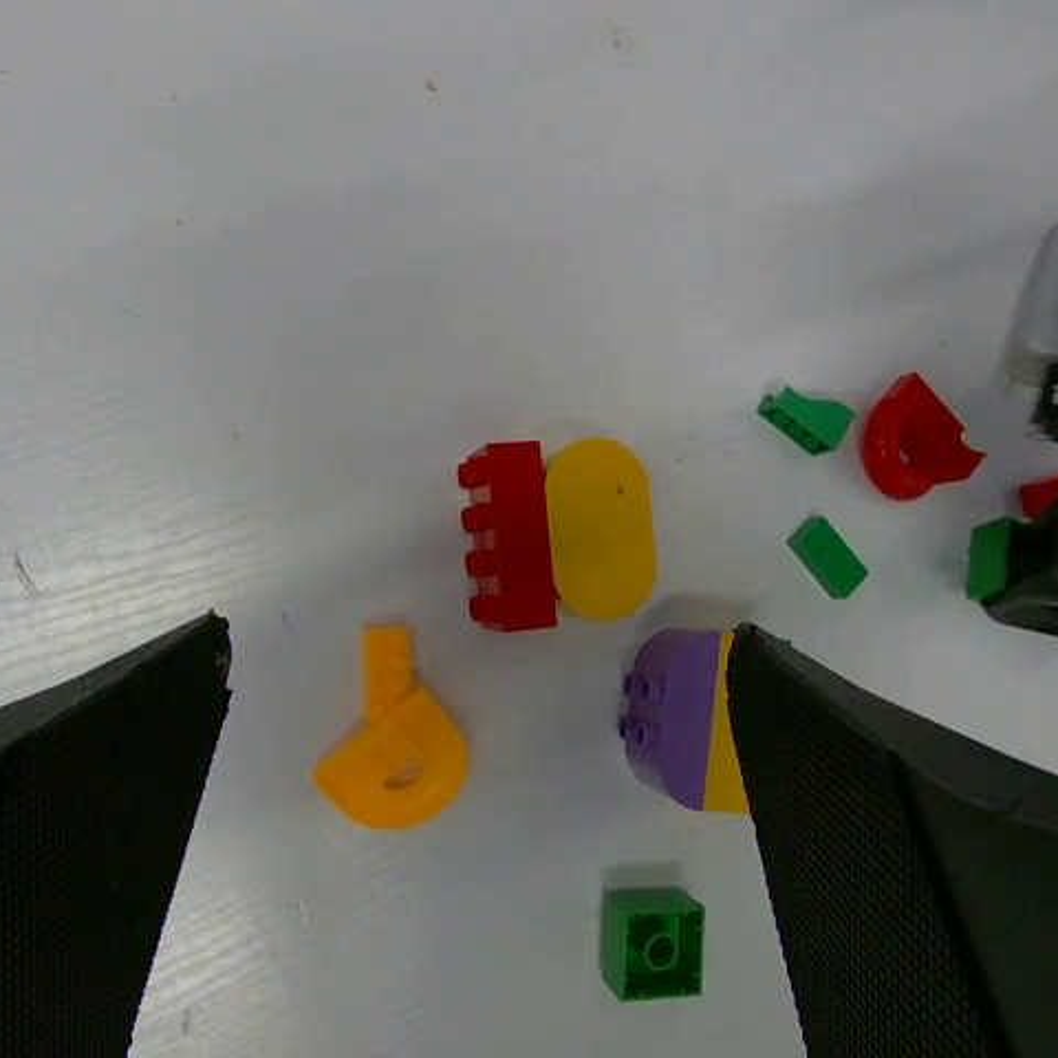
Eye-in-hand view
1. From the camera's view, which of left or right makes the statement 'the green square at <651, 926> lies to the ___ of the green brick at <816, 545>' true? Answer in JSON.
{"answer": "left"}
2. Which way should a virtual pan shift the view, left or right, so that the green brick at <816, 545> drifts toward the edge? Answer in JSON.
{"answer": "left"}
